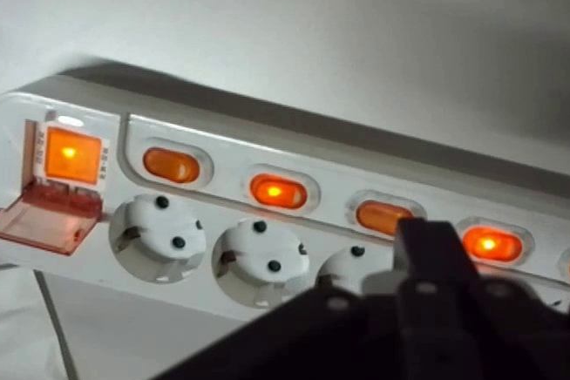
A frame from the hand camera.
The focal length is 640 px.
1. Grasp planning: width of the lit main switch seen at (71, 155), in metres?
Somewhere near 0.022 m.
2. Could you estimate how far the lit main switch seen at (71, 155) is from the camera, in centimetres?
About 25.0 cm from the camera.
